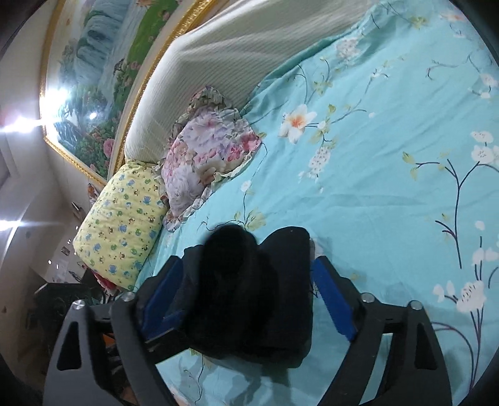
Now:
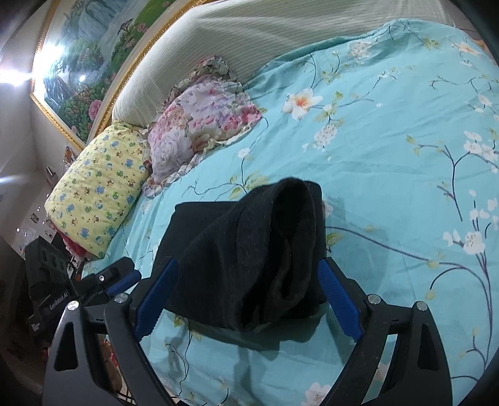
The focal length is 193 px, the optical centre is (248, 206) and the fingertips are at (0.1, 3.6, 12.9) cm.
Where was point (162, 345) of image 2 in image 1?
[181, 371]
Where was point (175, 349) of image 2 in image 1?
[191, 374]
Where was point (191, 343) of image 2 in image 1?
[203, 370]
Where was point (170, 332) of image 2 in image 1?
[188, 360]
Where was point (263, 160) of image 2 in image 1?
[262, 194]
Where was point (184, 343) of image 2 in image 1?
[198, 370]
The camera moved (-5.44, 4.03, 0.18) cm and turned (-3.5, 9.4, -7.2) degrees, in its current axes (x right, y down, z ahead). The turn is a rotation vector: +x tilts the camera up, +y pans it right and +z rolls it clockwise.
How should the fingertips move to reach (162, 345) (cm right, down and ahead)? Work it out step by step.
Same point in image 1: (181, 371)
Lens distortion: too large to triangulate
Depth by eye ≈ 21.7 cm
Right of the camera ≈ -13.3 cm
Down from the camera ≈ 21.6 cm
Offset = (right, down, depth) − fingertips = (-13.3, 21.6, 21.7) − (0.1, 3.6, 12.9) = (-13.4, 18.0, 8.8) cm
Between the fingers? no
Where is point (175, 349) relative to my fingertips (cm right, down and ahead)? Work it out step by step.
Same point in image 1: (191, 374)
Lens distortion: too large to triangulate
Depth by eye ≈ 20.3 cm
Right of the camera ≈ -10.5 cm
Down from the camera ≈ 20.6 cm
Offset = (right, down, depth) − fingertips = (-10.5, 20.6, 20.3) − (0.1, 3.6, 12.9) = (-10.6, 17.0, 7.4) cm
Between the fingers? no
